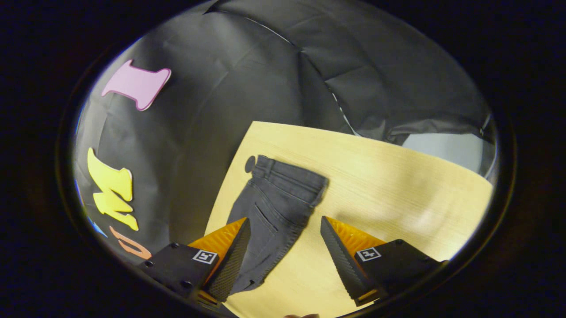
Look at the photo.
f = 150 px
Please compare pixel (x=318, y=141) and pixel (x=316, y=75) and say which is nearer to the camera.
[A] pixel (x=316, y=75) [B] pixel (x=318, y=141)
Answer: [B] pixel (x=318, y=141)
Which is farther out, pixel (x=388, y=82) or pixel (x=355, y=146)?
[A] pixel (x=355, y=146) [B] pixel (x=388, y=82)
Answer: [B] pixel (x=388, y=82)
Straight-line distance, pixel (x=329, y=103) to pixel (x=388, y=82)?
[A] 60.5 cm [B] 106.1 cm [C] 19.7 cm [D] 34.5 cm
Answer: [D] 34.5 cm
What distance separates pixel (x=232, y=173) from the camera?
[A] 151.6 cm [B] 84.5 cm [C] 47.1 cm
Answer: [C] 47.1 cm
